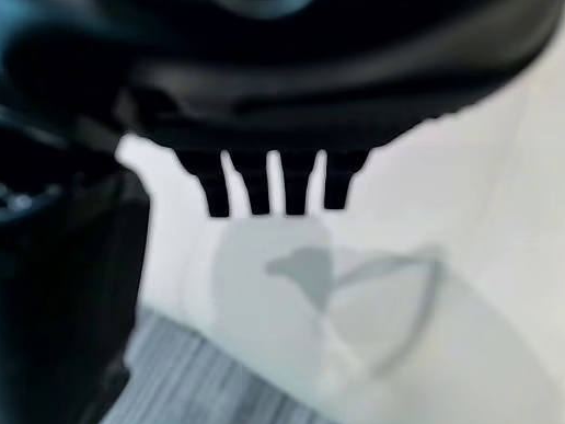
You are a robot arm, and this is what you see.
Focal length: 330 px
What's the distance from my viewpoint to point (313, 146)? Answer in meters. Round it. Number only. 0.07
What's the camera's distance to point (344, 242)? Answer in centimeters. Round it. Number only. 20
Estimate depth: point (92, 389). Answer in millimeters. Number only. 94
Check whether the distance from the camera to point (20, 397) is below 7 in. Yes
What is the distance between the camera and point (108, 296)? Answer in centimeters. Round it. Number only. 9
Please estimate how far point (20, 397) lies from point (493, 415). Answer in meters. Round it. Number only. 0.18
